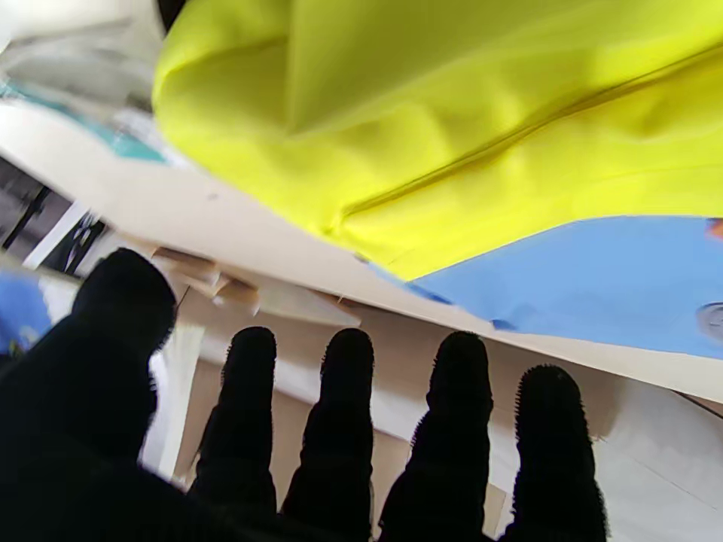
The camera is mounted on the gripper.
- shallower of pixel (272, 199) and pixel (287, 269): Pixel (272, 199).
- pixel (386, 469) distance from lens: 586 millimetres.
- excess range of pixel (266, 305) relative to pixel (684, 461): 329 millimetres.
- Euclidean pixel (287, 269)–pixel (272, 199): 466 millimetres.
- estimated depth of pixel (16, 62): 386 millimetres.
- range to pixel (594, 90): 136 millimetres.
